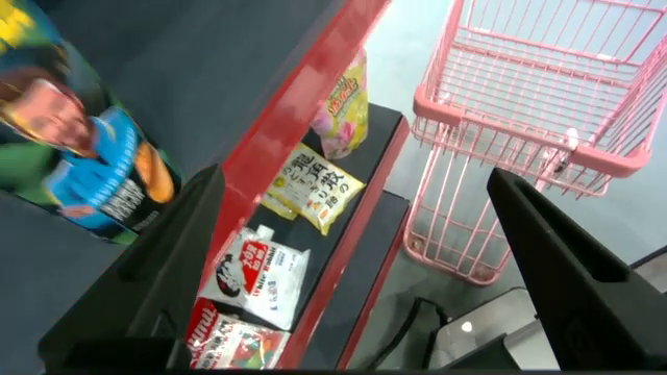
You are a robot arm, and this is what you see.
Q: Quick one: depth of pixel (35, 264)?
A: 211mm.
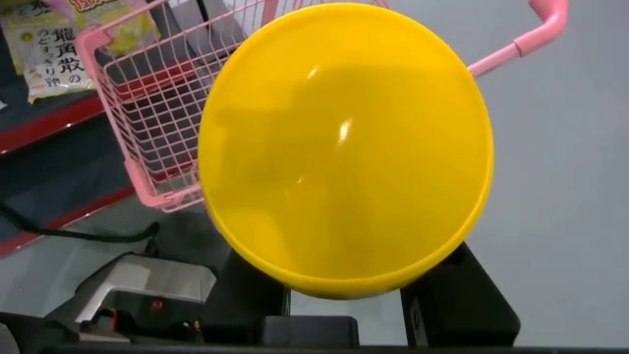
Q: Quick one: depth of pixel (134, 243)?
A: 1092mm.
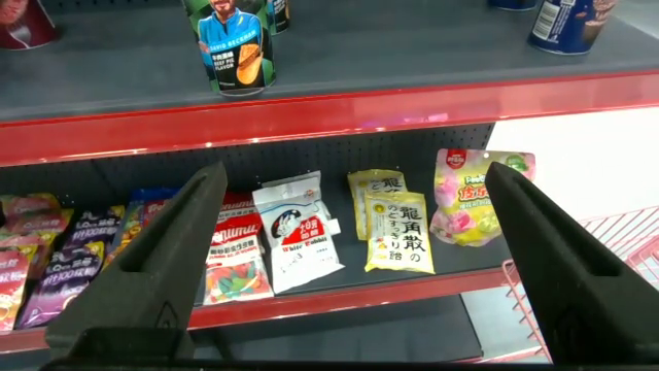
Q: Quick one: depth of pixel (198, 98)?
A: 324mm.
